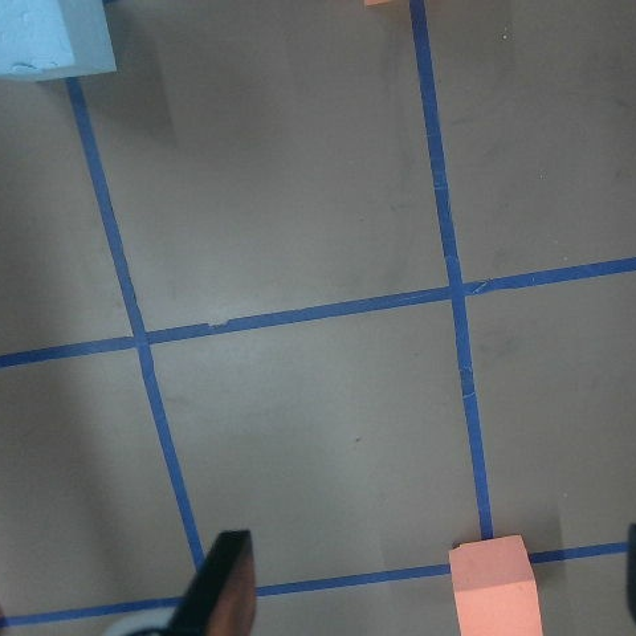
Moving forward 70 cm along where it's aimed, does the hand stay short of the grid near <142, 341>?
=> nope
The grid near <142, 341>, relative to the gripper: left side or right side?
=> left
